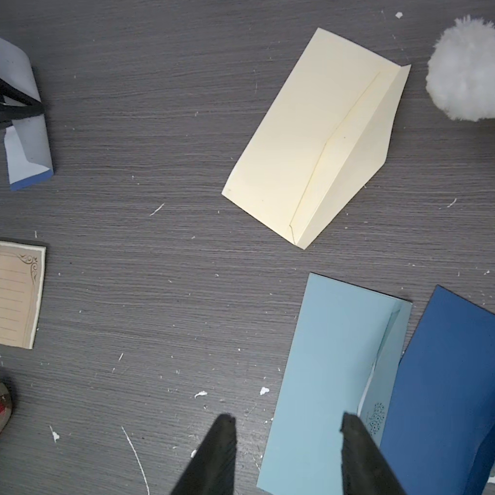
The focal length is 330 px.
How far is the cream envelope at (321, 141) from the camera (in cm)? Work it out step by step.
Actual size ≈ 22.1 cm
Endpoints: (270, 228), (375, 54)
Size in pixels = √((375 - 270)² + (228 - 54)²) = 203 px
Distance = focal length · actual size / size in pixels = 330 · 22.1 / 203 = 35.9 cm
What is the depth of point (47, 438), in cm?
40.8
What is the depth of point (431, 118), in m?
0.348
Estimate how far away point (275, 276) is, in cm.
36.6
